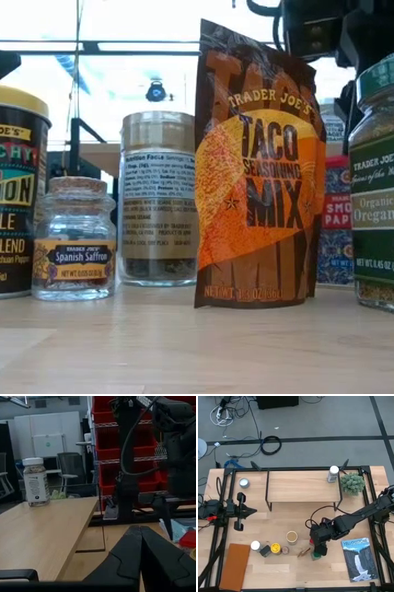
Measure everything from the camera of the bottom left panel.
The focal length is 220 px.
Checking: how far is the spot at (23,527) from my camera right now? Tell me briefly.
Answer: It's about 0.37 m away.
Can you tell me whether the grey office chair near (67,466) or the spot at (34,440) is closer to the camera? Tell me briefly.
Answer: The nearer one is the grey office chair near (67,466).
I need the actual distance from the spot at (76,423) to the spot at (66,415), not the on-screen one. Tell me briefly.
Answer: Roughly 0.28 m in a straight line.
